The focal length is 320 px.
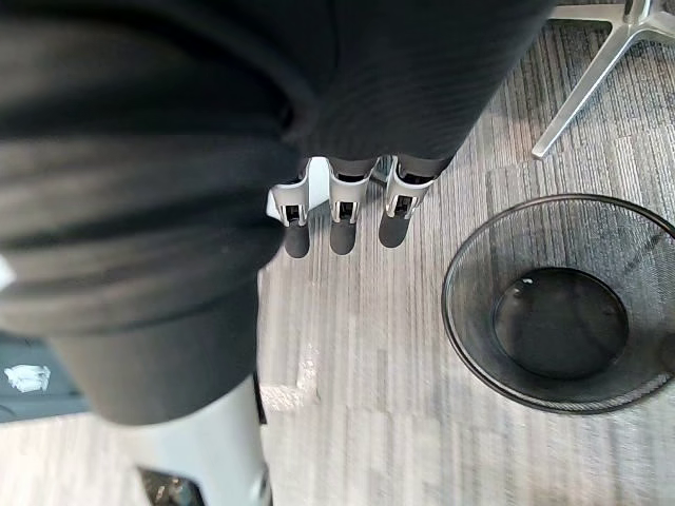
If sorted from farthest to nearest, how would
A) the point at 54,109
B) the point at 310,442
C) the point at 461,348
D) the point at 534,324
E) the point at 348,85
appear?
the point at 310,442 > the point at 534,324 > the point at 461,348 > the point at 348,85 > the point at 54,109

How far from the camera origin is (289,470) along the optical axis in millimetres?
741

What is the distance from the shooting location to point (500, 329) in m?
0.548

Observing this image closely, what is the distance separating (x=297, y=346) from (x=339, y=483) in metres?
0.302

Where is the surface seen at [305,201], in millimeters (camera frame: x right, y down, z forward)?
(-10, -29, 140)

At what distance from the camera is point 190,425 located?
0.058 meters

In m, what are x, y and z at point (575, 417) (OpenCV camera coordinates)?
(0.372, 0.226, 0.475)

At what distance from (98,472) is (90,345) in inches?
66.67

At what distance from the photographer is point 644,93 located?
1.583 feet

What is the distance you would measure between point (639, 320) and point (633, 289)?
0.150 ft

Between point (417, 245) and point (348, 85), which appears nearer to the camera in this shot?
point (348, 85)

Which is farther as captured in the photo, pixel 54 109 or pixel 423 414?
pixel 423 414

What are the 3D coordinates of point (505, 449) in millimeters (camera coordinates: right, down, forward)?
(289, 295, 515)

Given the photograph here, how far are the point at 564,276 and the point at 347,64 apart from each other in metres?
0.607

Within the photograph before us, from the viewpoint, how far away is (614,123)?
0.507m

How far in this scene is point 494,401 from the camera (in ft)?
1.763

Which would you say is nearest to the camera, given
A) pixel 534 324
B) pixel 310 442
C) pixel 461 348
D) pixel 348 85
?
pixel 348 85

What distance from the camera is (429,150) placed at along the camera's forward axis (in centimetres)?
8.8

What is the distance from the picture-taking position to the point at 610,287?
1.582ft

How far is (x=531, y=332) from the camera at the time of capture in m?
0.527

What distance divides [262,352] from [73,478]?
1251 millimetres

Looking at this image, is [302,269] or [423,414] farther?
[302,269]

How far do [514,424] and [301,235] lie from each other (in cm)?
55.1
